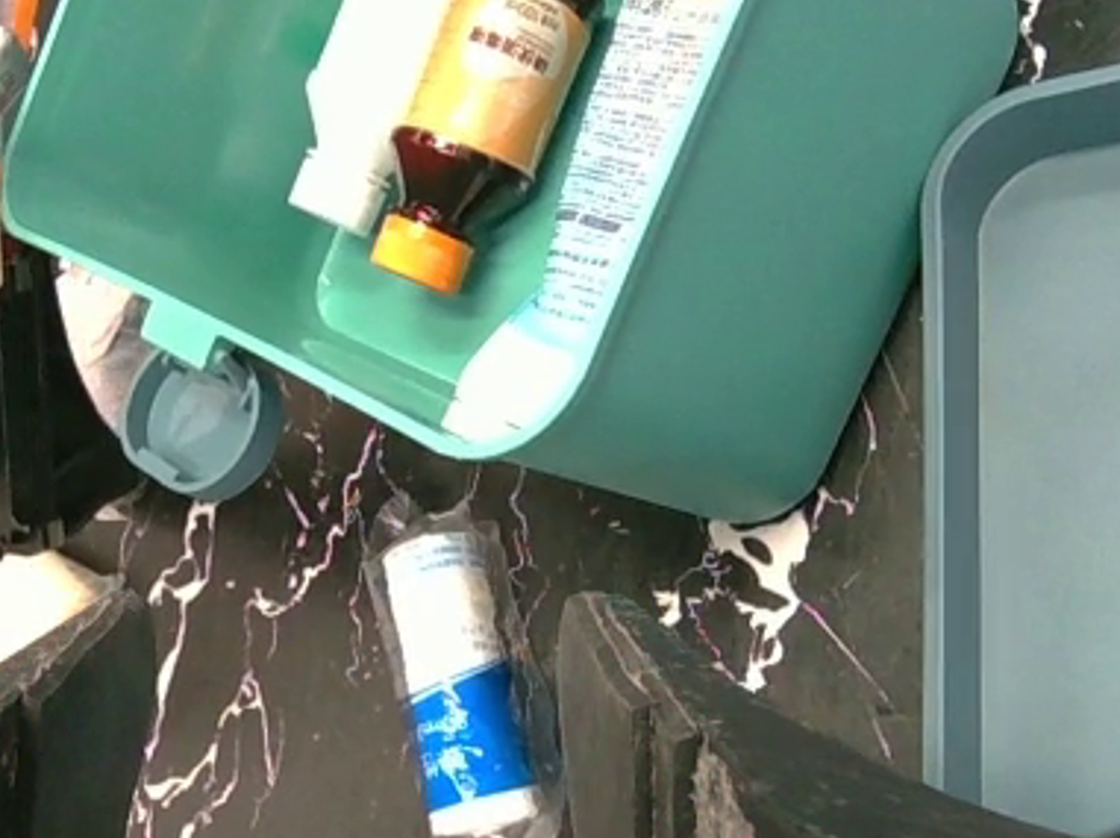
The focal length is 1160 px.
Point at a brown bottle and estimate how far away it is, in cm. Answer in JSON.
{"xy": [515, 30], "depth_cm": 32.5}
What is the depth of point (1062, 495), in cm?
25.3
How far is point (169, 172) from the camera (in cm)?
36.1
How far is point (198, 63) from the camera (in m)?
0.354
